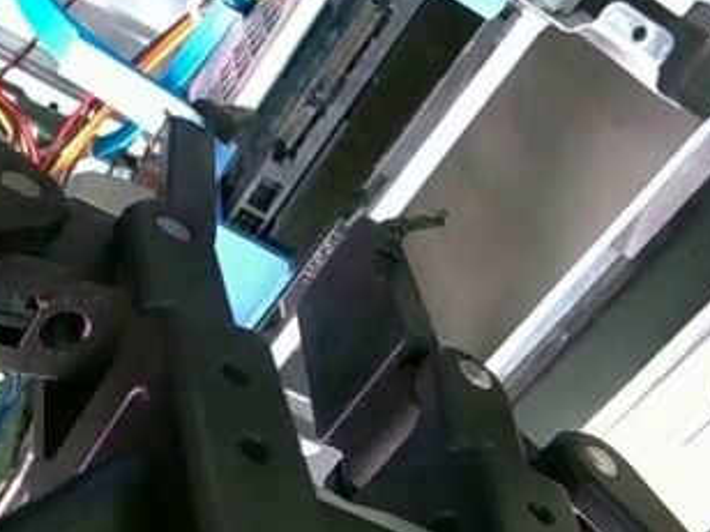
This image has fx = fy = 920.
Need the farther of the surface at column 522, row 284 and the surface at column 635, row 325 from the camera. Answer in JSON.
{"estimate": "surface at column 522, row 284"}
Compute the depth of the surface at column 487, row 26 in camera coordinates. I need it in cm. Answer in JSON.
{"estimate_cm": 19.0}
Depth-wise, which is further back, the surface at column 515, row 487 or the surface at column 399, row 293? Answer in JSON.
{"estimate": "surface at column 399, row 293"}
